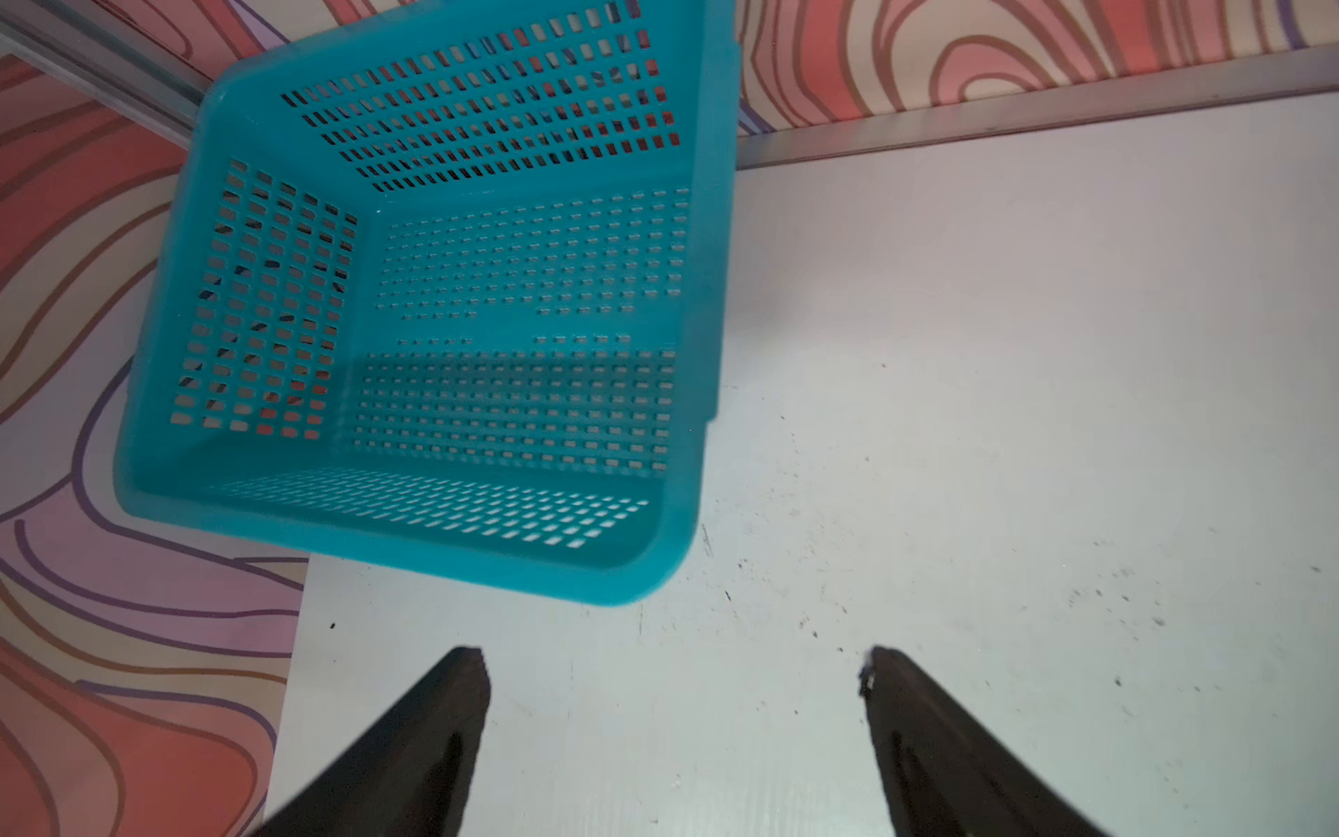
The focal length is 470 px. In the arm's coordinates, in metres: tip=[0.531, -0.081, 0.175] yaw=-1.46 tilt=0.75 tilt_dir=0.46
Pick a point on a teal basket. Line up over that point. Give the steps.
Teal basket: pixel (448, 561)
Where the gripper would land: (761, 585)
Offset right in the picture ≈ -0.107 m
Offset up in the picture ≈ 0.015 m
Picture right, in the arm's axes = (cos(yaw), sin(yaw)) = (cos(-1.46), sin(-1.46)) = (0.111, -0.994)
Picture up, in the arm's axes = (-sin(yaw), cos(yaw)) = (0.994, 0.111)
Move = offset right × picture right + offset up × picture up = -0.107 × (0.111, -0.994) + 0.015 × (0.994, 0.111) = (0.003, 0.108) m
Goal = tip + move = (0.531, -0.081) + (0.003, 0.108) = (0.534, 0.027) m
Length of the move = √(0.003² + 0.108²) = 0.108 m
Already lined up (within 0.02 m)? 0.108 ≥ 0.02, so no
